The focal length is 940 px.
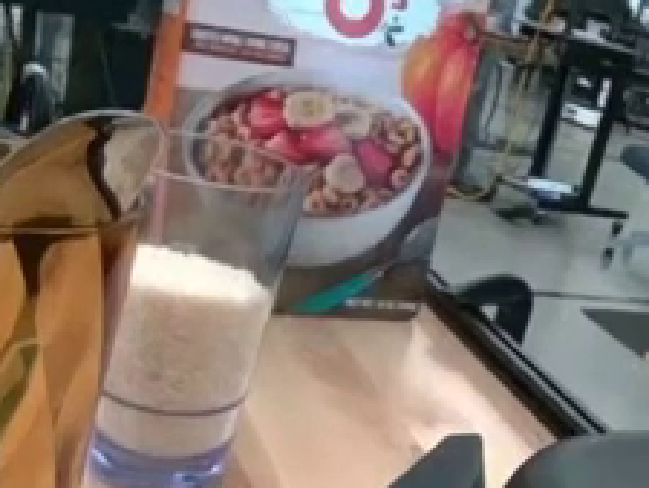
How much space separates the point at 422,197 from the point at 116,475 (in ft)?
1.033

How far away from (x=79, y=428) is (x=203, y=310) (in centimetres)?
11.0

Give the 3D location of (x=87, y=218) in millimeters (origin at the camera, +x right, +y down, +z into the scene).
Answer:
(-65, -7, 279)

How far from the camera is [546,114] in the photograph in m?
5.153

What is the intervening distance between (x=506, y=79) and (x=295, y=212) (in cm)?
530.1

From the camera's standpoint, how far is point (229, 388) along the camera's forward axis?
0.413m

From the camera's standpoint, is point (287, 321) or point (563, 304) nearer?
point (287, 321)

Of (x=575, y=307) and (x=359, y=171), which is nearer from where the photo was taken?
(x=359, y=171)

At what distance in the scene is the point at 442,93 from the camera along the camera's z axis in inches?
24.98

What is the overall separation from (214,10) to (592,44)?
4.635m

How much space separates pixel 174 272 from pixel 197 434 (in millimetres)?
77

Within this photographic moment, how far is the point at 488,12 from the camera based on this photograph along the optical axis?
629 mm

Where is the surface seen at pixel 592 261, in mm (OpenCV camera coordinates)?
(1387, 84, 4662)

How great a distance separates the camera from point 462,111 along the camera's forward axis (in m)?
0.645

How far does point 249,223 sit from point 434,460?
11.55 inches

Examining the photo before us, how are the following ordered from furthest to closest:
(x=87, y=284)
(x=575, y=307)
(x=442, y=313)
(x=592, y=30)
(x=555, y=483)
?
(x=592, y=30) > (x=575, y=307) > (x=442, y=313) > (x=87, y=284) > (x=555, y=483)

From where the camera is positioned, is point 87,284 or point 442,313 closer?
point 87,284

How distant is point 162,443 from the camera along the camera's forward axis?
41.0cm

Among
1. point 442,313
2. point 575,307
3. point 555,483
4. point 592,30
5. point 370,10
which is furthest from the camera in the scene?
point 592,30

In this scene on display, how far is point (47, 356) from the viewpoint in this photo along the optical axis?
0.264 m

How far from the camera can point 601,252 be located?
483.3 centimetres

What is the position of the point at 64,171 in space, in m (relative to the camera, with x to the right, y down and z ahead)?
(-0.069, -0.019, 0.274)

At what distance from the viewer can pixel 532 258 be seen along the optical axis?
14.676 feet
